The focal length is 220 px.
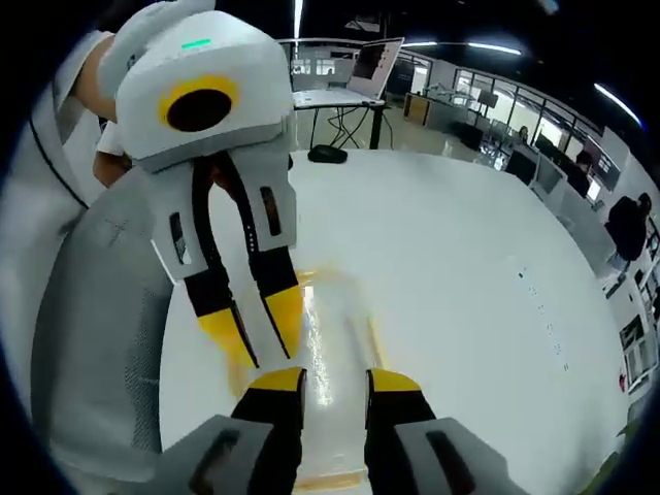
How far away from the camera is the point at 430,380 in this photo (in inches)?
7.82

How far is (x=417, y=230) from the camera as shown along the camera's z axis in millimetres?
354

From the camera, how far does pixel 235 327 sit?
0.355 ft

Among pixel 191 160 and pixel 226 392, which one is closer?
pixel 191 160

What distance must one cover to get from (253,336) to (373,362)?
0.451 feet

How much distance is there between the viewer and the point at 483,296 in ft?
0.885

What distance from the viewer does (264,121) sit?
75 millimetres

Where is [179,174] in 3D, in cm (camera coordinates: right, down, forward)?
(-7.7, -4.5, 8.4)

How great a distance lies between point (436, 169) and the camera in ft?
1.762

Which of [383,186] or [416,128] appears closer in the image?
[383,186]

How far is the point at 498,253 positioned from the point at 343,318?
333 mm

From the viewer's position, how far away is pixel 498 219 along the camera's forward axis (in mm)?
408

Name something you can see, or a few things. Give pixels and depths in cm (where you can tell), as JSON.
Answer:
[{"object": "dark mouse", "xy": [329, 154], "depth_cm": 49.3}, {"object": "laptop", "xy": [373, 64]}, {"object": "glossy lid", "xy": [330, 351], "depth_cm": 22.2}]

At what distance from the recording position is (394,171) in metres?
0.496

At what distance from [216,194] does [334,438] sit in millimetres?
477

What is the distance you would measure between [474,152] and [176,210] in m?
4.907

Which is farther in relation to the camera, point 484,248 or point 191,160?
point 484,248

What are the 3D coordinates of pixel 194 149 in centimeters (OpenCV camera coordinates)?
(-6.2, -5.1, 7.4)
